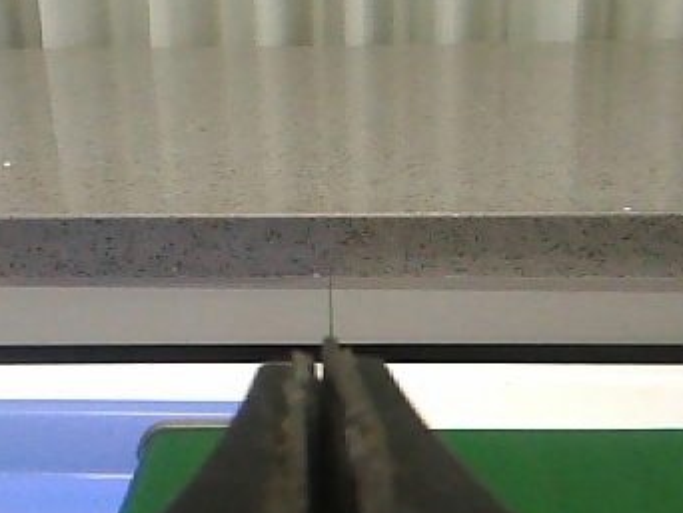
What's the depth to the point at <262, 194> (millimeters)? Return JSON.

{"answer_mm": 609}

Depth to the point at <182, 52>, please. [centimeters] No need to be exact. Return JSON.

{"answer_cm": 112}

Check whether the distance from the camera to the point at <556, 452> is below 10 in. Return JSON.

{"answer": false}

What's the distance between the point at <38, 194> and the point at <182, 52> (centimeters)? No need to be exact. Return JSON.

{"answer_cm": 54}

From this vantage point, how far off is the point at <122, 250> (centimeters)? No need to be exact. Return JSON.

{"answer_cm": 59}

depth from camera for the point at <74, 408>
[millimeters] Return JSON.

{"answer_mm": 496}

